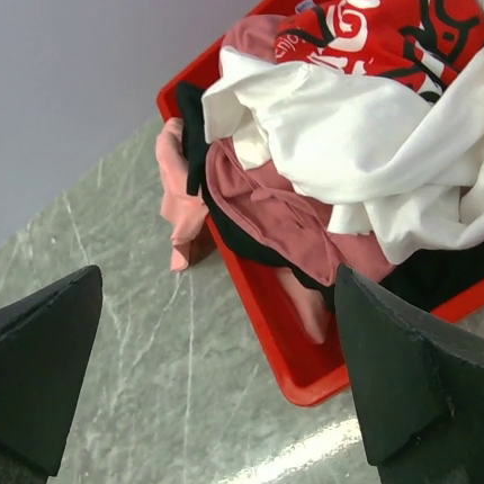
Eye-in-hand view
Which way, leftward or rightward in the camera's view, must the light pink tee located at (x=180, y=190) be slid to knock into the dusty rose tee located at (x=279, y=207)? rightward
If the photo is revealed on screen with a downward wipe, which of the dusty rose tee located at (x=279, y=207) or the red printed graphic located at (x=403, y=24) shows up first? the red printed graphic
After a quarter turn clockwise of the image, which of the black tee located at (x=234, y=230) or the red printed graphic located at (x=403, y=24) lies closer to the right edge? the red printed graphic
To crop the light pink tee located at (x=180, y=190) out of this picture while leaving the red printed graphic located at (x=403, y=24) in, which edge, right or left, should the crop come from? left
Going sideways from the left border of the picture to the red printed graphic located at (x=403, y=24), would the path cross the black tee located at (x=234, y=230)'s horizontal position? yes
